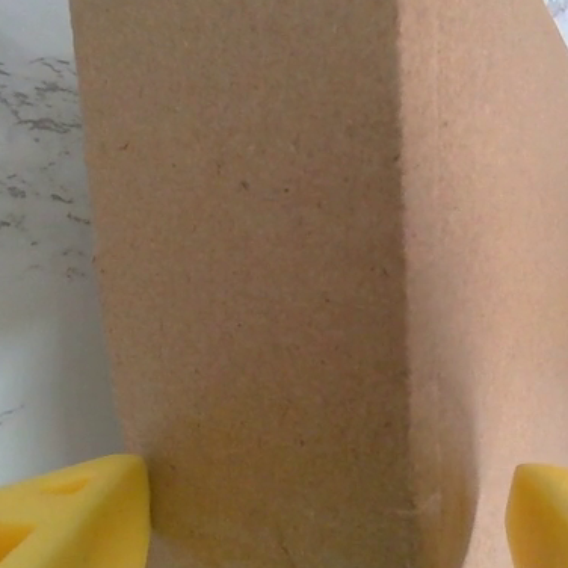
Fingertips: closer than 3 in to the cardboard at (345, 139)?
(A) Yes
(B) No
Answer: (A) Yes
